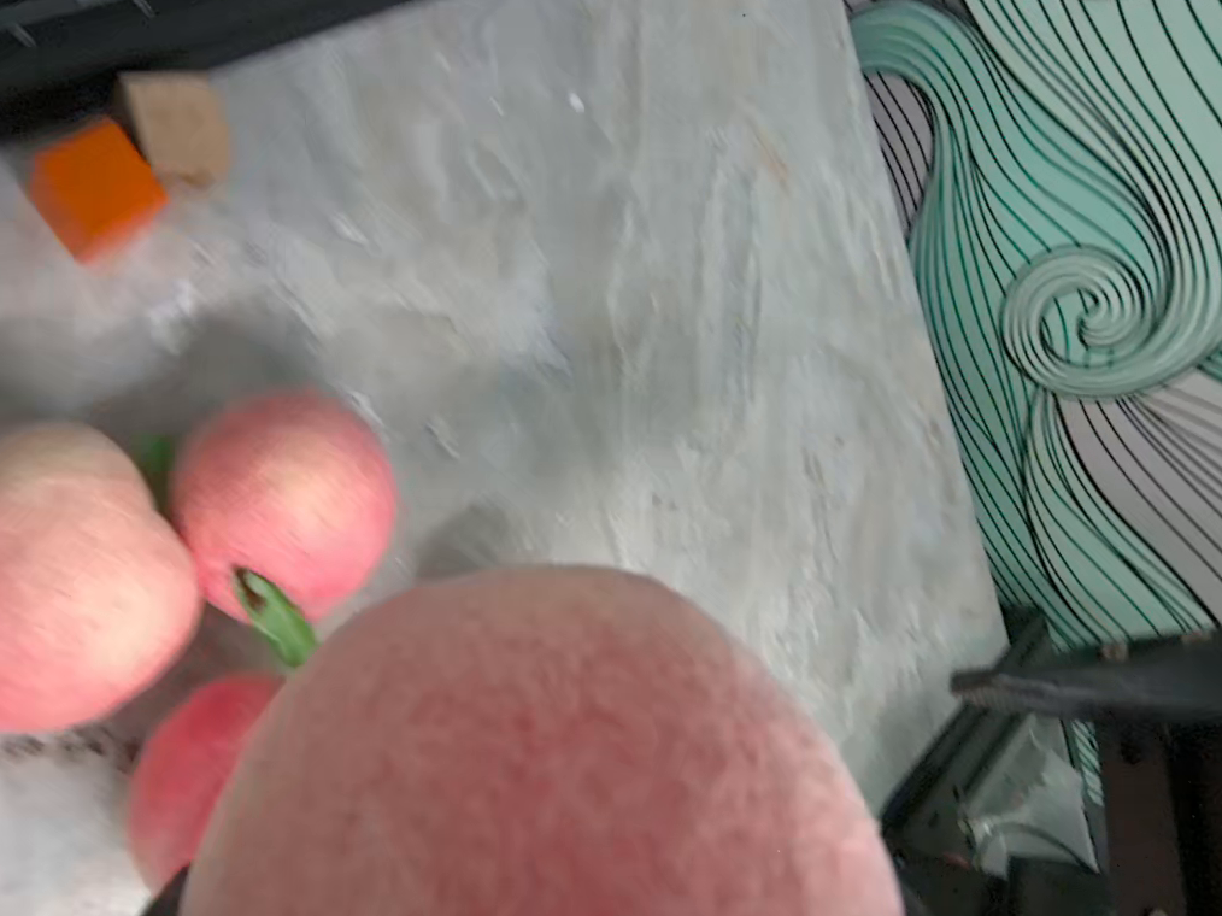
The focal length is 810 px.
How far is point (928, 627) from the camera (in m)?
0.601
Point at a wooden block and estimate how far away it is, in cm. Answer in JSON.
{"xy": [98, 194], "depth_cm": 26.4}
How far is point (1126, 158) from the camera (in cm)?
57.3
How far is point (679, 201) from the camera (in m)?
0.477
